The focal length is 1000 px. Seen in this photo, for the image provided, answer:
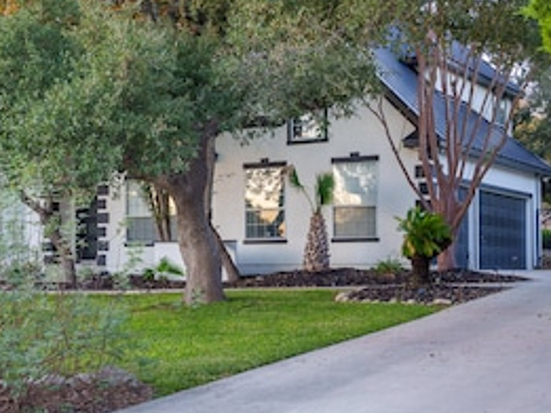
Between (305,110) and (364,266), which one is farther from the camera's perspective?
(364,266)

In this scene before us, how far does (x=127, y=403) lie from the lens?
8161 millimetres

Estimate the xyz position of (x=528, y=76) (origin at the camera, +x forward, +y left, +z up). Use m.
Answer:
(18.20, -4.47, 2.30)

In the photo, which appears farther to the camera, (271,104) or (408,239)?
(408,239)

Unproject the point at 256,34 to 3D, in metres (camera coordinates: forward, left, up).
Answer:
(13.38, 0.26, 2.29)

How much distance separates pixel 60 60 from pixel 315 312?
5.02 meters

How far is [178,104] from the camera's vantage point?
1337 centimetres

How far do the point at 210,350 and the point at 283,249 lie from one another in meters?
12.4

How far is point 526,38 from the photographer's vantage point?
52.2 ft

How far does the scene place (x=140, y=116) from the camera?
12.7 meters

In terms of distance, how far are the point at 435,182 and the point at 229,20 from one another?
7.18 metres

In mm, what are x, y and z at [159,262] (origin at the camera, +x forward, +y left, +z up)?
(23143, 2717, -1307)

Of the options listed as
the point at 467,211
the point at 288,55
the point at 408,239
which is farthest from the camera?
the point at 467,211

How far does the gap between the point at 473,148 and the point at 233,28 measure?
1078 cm

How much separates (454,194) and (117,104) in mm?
10027

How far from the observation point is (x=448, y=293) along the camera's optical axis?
15.9 m

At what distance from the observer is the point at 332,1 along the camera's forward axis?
14.8 meters

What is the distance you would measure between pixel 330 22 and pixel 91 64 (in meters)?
3.84

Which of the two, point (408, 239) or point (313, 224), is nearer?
point (408, 239)

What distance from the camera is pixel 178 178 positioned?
629 inches

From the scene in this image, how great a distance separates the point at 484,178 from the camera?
22461mm

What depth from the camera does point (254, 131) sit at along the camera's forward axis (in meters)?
19.5

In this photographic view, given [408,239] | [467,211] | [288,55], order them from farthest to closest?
[467,211]
[408,239]
[288,55]
